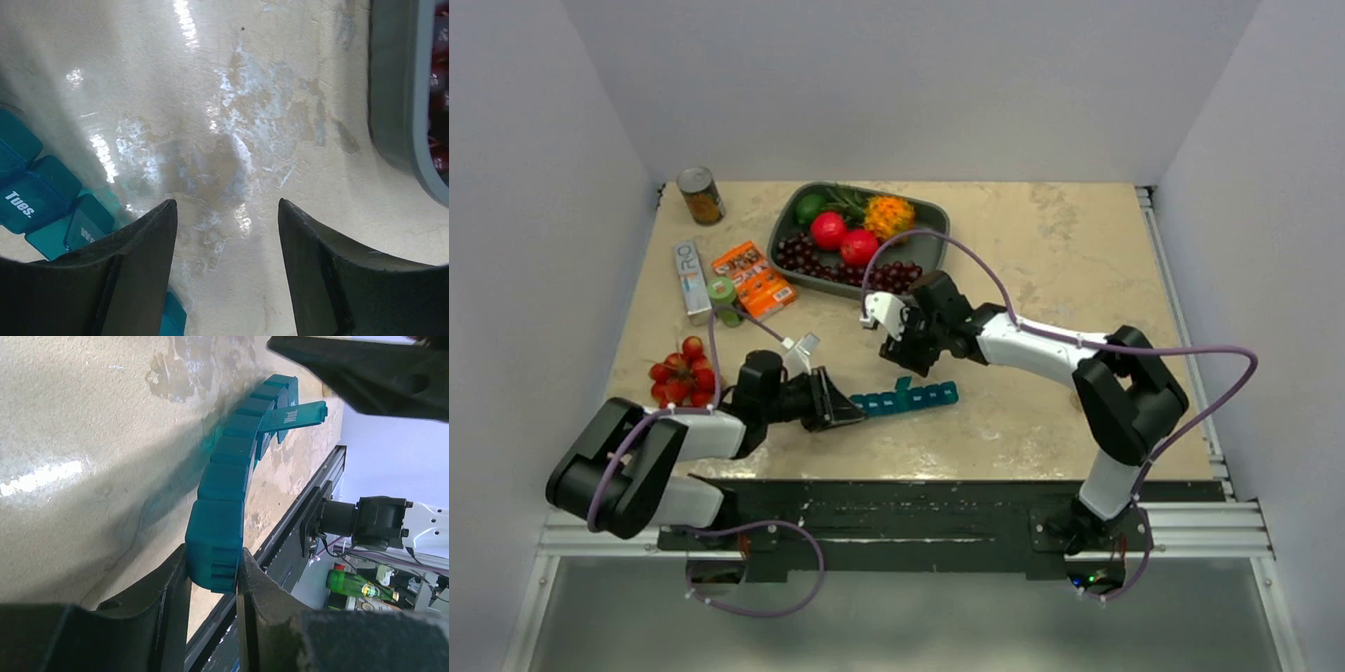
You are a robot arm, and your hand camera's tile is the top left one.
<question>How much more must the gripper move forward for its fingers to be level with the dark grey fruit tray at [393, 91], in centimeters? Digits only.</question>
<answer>5.8</answer>
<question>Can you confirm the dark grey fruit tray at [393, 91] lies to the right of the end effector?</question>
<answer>Yep.</answer>
